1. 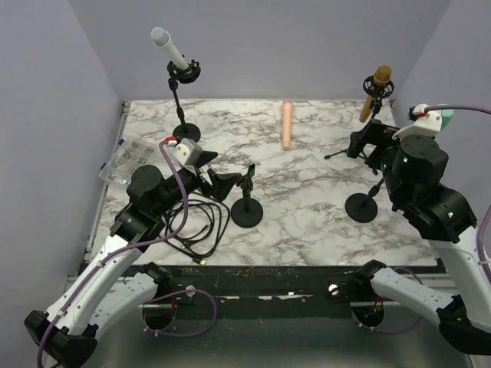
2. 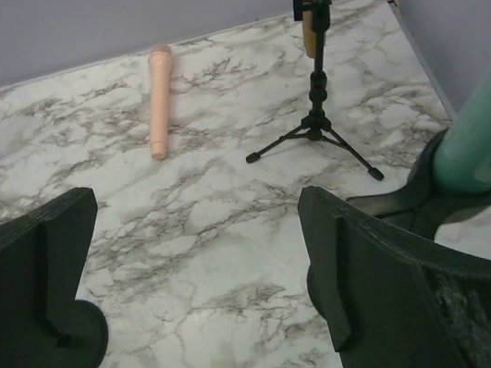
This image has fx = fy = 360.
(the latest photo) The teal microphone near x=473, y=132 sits 0.12 meters from the gripper's fingertips.
